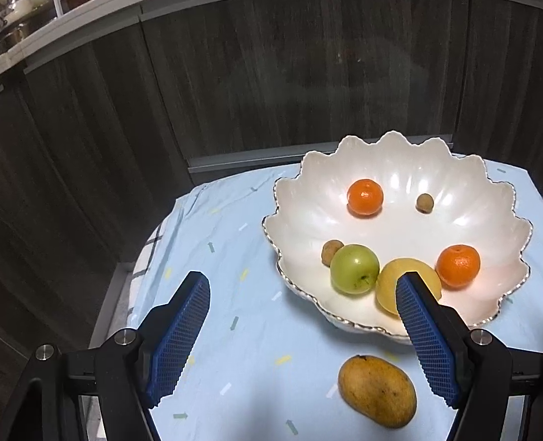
Find the real distance, not the image one, between the surface at (237,241) and the surface at (92,242). Report lengths in centimeters. Leave out the unit.
65.4
Find the real distance, not the image one, between the surface at (511,334) and the surface at (474,133). Report lengths in centimeters. Leave out the unit.
48.0
Find the real distance, not the image one, between the surface at (421,218) and the surface at (261,300). Report lengths in centimeters. Leave out the unit.
21.4
